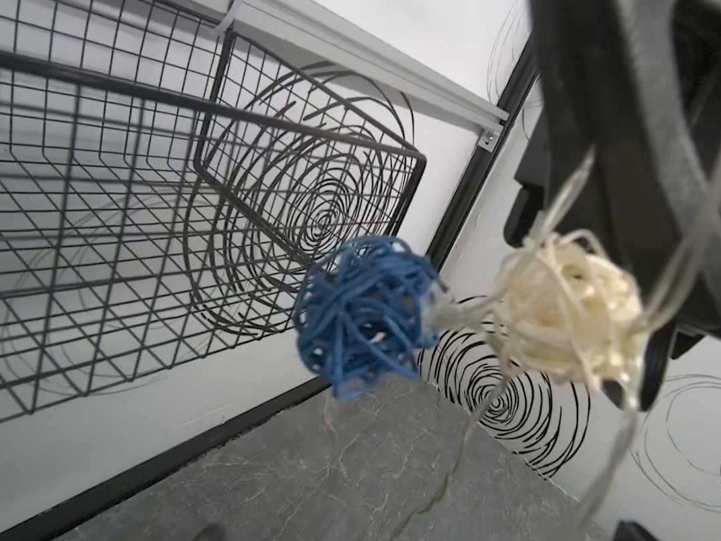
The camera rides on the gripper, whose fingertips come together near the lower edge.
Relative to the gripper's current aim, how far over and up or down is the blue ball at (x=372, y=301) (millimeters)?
9 millimetres to the left, 47 millimetres up.
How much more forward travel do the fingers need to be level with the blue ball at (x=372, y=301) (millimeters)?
11 millimetres.
